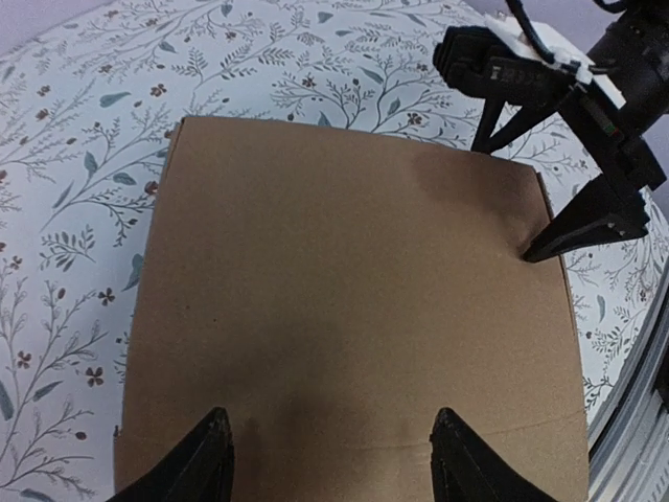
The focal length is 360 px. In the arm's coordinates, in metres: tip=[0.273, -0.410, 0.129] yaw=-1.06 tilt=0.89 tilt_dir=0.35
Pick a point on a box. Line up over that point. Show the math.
Box: pixel (338, 290)
Going straight down, the gripper lands at: (308, 420)
Offset right in the image ≈ 0.014 m
Offset up in the image ≈ 0.061 m
Image right, in the arm's axes = (cos(yaw), sin(yaw)) = (cos(-1.06), sin(-1.06)) = (0.489, -0.872)
Image up, in the arm's axes = (-sin(yaw), cos(yaw)) = (0.872, 0.489)
Move = offset right × image right + offset up × image up = 0.014 × (0.489, -0.872) + 0.061 × (0.872, 0.489) = (0.060, 0.018) m
Goal = tip + move = (0.273, -0.410) + (0.060, 0.018) = (0.333, -0.392) m
Length of the move = √(0.060² + 0.018²) = 0.063 m
Lined up already (within 0.02 m)? 0.063 ≥ 0.02, so no
